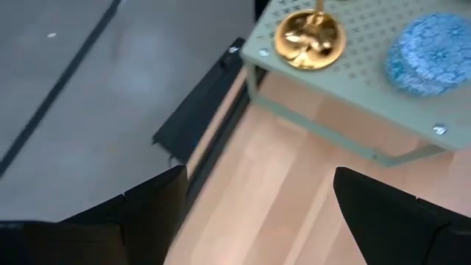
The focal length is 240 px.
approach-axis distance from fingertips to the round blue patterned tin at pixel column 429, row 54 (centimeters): 9.4
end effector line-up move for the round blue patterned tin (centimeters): right 13.6, up 5.1
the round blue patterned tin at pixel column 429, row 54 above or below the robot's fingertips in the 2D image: above
